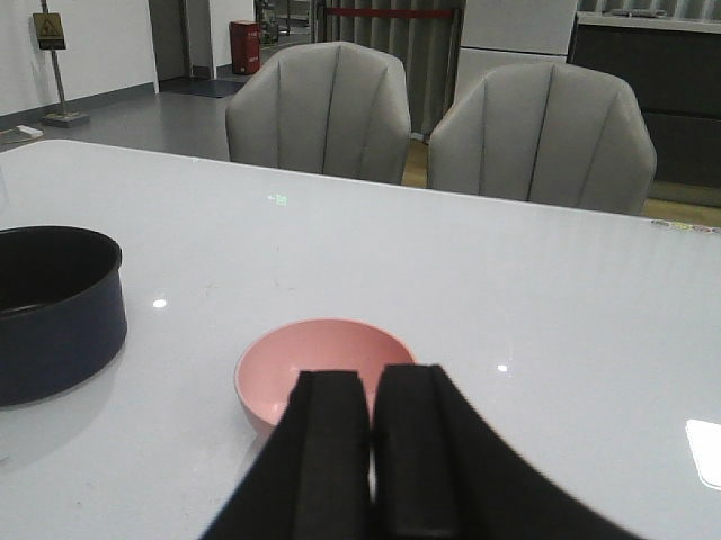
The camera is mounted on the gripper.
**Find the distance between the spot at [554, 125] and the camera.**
That's 126.4 centimetres.

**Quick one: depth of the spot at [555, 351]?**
It's roughly 53.6 centimetres from the lens.

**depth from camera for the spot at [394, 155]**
The depth is 130.1 centimetres.

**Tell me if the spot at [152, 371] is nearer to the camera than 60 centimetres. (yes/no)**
Yes

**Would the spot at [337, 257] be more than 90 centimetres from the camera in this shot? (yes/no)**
No

